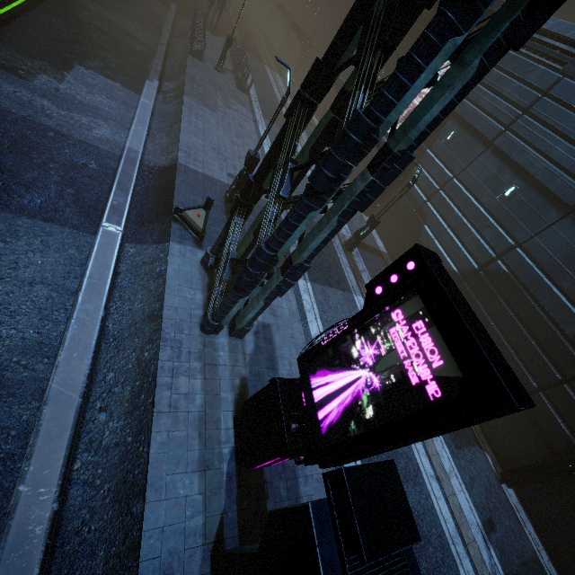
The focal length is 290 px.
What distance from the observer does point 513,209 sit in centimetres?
1466

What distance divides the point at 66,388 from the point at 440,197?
20.1 meters

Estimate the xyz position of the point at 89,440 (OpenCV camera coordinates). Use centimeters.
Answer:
(-438, 339, 636)

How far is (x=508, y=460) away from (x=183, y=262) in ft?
52.5

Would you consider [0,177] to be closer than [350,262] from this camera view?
Yes

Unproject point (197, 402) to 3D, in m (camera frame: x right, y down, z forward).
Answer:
(-2.24, 2.87, 7.14)

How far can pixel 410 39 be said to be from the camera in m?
23.3

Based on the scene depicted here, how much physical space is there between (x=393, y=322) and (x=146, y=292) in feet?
24.5

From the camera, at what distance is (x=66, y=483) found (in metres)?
5.82

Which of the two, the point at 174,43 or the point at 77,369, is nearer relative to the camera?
the point at 77,369

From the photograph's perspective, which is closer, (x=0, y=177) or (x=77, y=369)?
(x=77, y=369)

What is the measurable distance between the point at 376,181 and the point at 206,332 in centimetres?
594

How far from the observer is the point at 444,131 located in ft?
62.3

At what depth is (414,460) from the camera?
10086mm

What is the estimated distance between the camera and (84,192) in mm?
10352

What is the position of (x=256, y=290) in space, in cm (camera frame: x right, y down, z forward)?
(-115, 12, 1071)

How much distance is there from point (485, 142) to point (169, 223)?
17.9 m

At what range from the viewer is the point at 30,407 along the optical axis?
20.4ft

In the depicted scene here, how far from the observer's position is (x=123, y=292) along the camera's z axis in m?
8.80

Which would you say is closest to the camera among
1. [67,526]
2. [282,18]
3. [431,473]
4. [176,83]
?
[67,526]

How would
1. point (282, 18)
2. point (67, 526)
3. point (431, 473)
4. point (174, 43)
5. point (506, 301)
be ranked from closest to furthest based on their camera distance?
point (67, 526) < point (431, 473) < point (506, 301) < point (174, 43) < point (282, 18)

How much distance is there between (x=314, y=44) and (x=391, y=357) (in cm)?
4709

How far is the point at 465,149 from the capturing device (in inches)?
688
